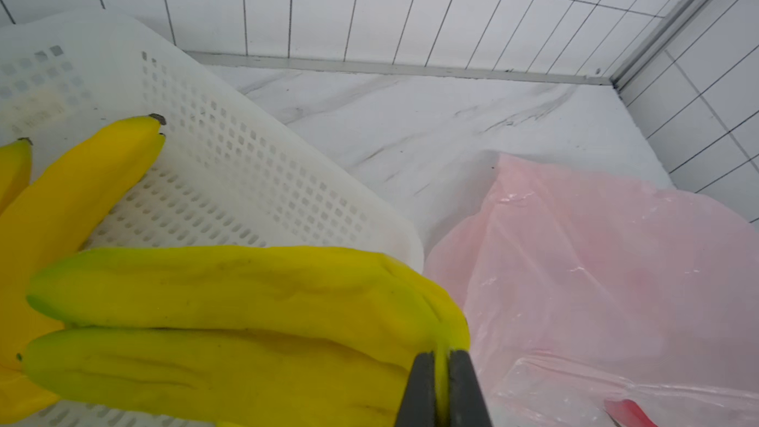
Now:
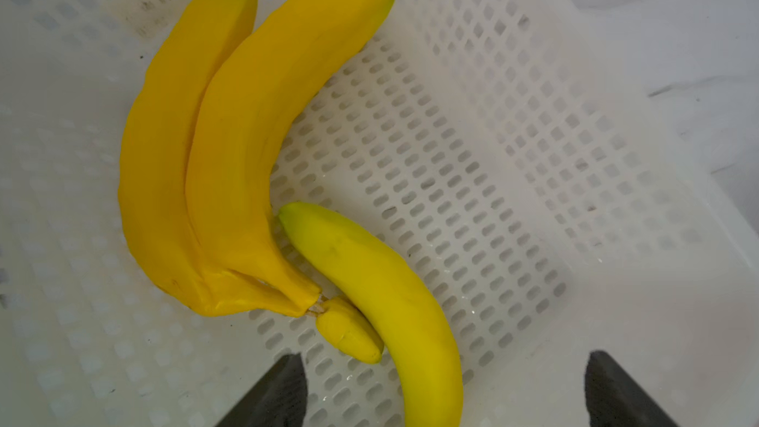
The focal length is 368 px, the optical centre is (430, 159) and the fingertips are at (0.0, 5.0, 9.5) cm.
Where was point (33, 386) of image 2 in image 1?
out of view
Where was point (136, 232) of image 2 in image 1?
out of view
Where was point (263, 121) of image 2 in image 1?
[48, 249]
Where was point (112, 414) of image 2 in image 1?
out of view
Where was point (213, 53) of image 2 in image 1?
out of view
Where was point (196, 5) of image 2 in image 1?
out of view
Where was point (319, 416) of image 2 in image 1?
out of view
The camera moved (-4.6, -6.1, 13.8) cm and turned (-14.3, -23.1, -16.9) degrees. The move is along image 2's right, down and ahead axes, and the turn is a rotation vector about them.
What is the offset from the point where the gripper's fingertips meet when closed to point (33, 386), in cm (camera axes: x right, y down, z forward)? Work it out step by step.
Match in image 1: out of view, so can't triangulate
Depth by eye ≈ 12.8 cm
Right of the camera ≈ -13.9 cm
Down from the camera ≈ 7.4 cm
From the fingertips = (right, down, depth) − fingertips = (-13.9, 7.4, 12.8) − (0.0, 5.0, 9.5) = (-13.9, 2.4, 3.3) cm
Between the fingers? no
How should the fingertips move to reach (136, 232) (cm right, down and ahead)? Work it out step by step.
Match in image 1: out of view, so can't triangulate
Depth by eye ≈ 16.6 cm
Right of the camera ≈ -13.3 cm
Down from the camera ≈ 3.1 cm
From the fingertips = (right, down, depth) − fingertips = (-13.3, 3.1, 16.6) − (0.0, 5.0, 9.5) = (-13.3, -1.9, 7.1) cm
Between the fingers? no
